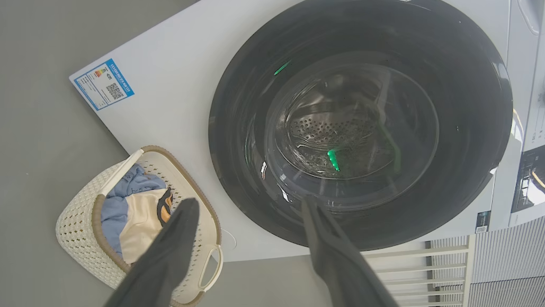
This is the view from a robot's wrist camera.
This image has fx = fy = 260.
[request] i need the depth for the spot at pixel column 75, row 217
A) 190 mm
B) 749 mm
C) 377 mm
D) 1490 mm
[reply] C
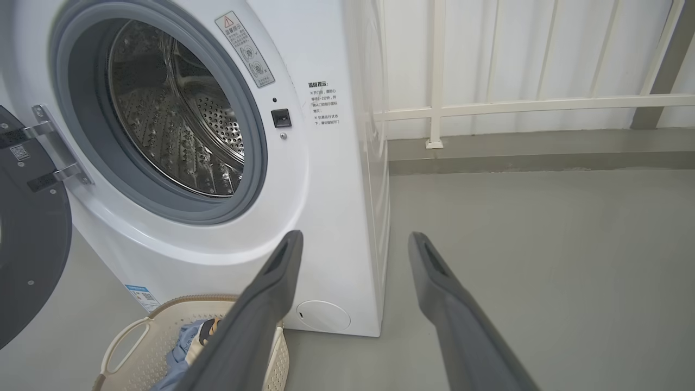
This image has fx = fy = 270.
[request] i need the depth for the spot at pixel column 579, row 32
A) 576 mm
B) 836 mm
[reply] B
